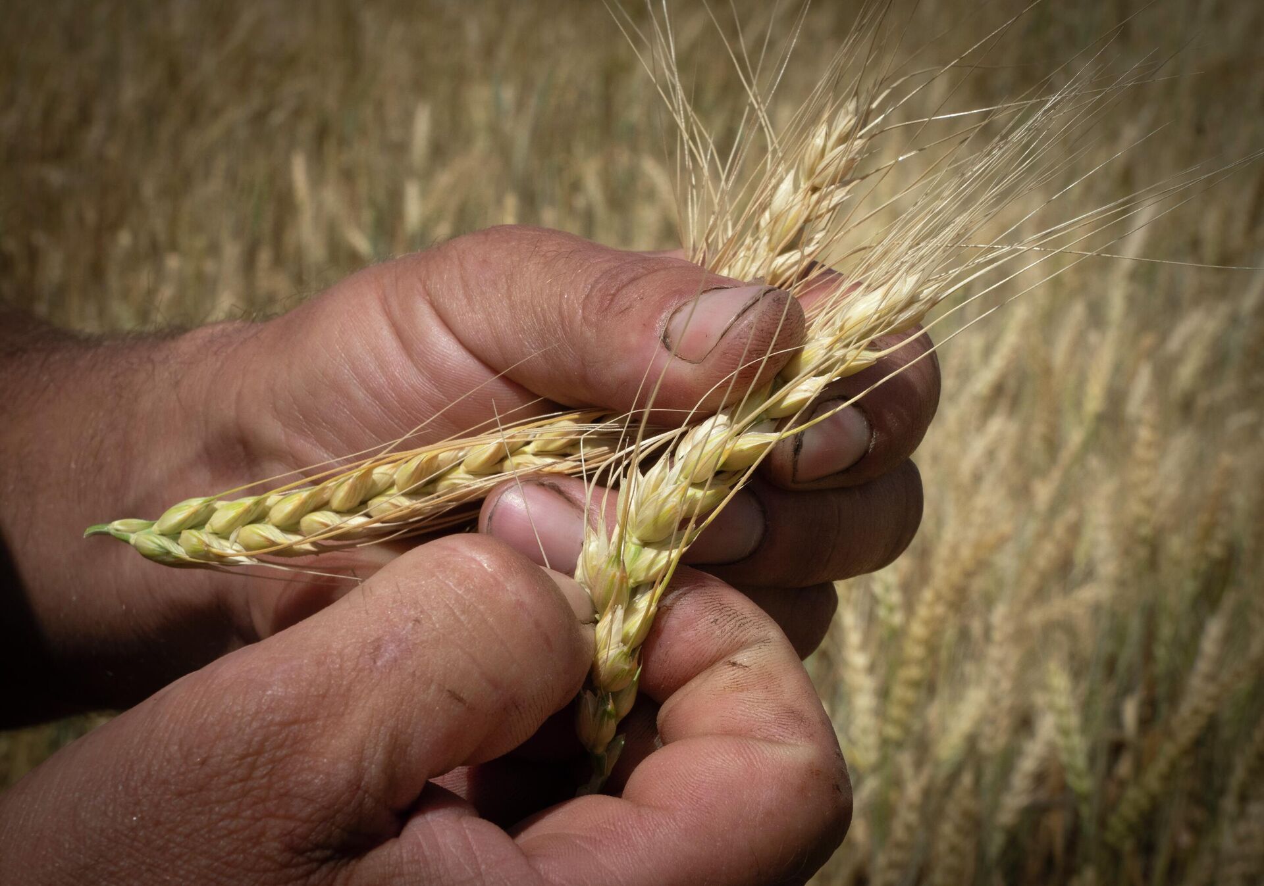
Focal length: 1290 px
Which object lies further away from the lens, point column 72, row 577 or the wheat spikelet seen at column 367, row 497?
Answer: point column 72, row 577
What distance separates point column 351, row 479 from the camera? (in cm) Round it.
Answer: 20
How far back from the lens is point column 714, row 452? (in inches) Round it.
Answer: 7
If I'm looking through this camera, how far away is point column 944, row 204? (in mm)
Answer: 202
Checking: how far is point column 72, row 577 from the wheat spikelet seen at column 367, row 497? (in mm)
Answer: 85
